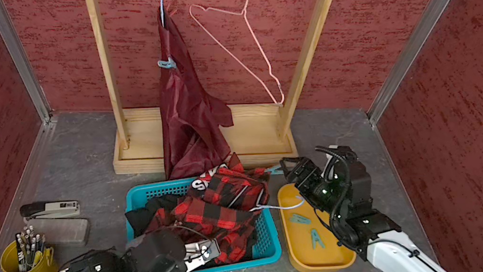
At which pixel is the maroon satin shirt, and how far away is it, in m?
(193, 143), 0.957 m
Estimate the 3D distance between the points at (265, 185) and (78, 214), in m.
0.53
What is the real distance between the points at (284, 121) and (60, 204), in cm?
70.4
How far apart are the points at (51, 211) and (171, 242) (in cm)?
54.5
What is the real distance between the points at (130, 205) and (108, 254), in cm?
32.9
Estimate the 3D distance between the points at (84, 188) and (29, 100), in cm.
39.1
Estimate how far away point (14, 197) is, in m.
1.07
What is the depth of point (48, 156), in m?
1.11
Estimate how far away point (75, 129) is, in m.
1.19
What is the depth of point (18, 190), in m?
1.08
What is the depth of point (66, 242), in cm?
89.7
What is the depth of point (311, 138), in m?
1.17
